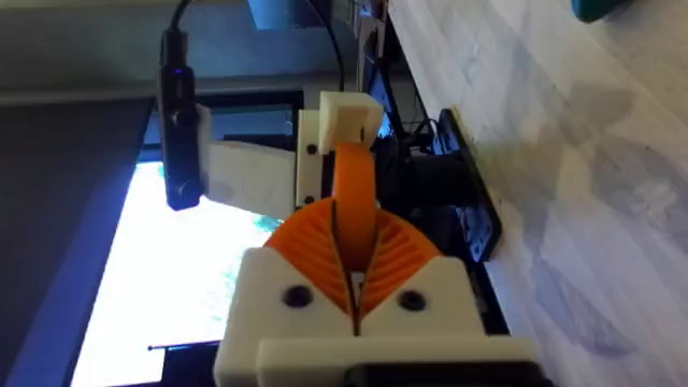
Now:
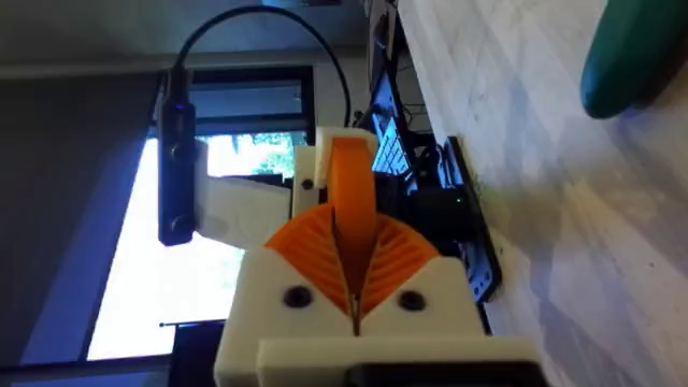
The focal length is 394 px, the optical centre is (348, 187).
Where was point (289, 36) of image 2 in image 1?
[280, 60]
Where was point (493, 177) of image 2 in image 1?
[490, 134]
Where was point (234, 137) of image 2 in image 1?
hidden
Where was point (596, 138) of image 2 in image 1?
[587, 54]
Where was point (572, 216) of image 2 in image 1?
[569, 139]
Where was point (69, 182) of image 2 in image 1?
[57, 206]
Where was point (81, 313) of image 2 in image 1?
[65, 340]
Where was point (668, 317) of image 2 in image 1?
[668, 197]
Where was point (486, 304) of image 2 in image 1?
[487, 264]
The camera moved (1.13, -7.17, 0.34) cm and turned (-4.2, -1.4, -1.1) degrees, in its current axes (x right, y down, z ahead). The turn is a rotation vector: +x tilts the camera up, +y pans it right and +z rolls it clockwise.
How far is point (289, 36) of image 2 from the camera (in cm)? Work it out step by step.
Same point in image 1: (280, 60)
Lens distortion: small
Without the rotation = (280, 60) rotated by (4.2, 1.4, 1.1) degrees = (291, 27)
Disparity in y = 27 - 36 = -9 px, too small to triangulate
Estimated depth: about 316.3 cm
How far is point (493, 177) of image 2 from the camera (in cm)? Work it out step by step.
Same point in image 1: (490, 134)
Lens distortion: small
Without the rotation = (490, 134) rotated by (4.2, 1.4, 1.1) degrees = (504, 107)
Disparity in y = 107 - 177 = -70 px
Pixels from centre = 107 - 187 = -80 px
Depth = (focal length * move down - pixels from centre * move ahead) / disparity = (394 * (-7.17) - (-80) * 0.34) / (-70) = (-2824.98 - (-27.2)) / (-70) = -2797.78 / (-70) = 40.0 cm
